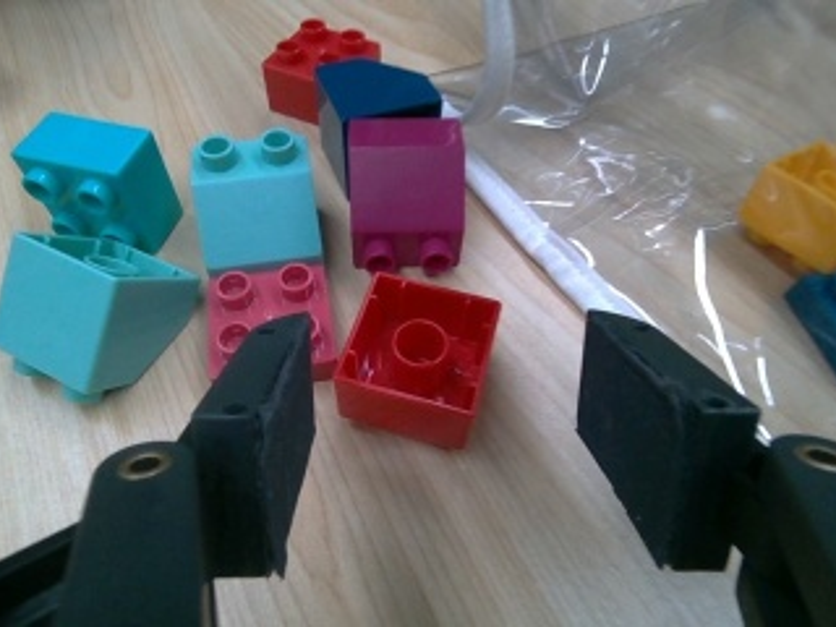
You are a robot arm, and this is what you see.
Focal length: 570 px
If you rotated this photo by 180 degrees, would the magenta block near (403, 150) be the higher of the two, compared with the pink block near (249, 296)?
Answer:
No
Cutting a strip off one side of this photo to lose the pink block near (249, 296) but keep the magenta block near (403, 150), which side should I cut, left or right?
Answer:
Left
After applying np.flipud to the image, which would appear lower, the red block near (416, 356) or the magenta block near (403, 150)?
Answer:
The magenta block
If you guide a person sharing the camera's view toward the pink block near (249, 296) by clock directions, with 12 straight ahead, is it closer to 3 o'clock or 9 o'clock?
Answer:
9 o'clock
